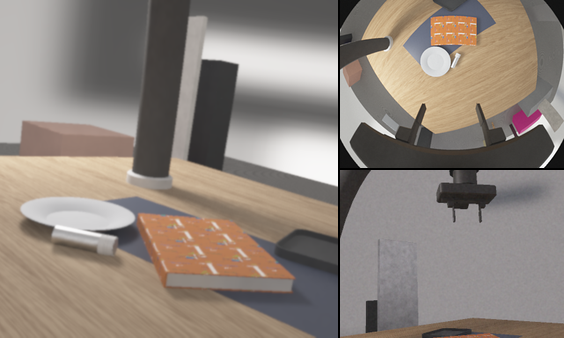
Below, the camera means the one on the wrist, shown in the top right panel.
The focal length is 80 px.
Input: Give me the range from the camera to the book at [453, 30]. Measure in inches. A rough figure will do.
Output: 11 inches
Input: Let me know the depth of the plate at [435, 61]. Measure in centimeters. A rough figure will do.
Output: 35 centimeters
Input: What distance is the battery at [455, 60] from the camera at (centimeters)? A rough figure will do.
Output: 33 centimeters
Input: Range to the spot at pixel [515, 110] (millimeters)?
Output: 1452 millimeters
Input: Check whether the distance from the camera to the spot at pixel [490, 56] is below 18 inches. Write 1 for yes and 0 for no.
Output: 1
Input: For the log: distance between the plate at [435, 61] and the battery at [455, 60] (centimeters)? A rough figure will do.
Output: 10 centimeters
